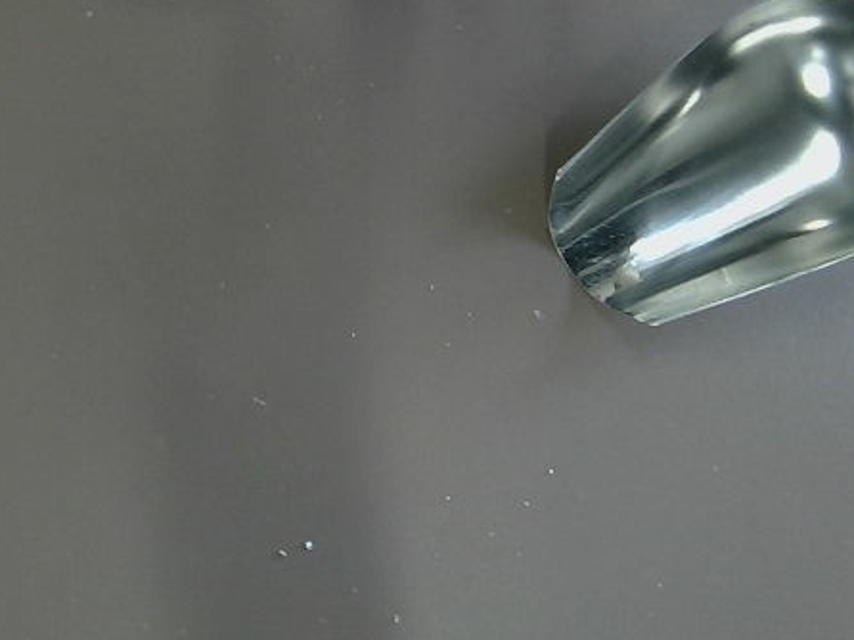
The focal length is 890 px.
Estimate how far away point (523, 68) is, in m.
0.360
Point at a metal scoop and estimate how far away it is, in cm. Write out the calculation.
Position in the image: (795, 140)
Endpoints: (743, 14), (831, 263)
Apparent span = √((831 - 743)² + (263 - 14)²) = 264 px
Physical span ≈ 9.8 cm
Distance from the camera = focal length · physical span / apparent span = 890 · 9.8 / 264 = 33.0 cm
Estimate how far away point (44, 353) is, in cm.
36.5
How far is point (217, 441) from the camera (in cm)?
36.1
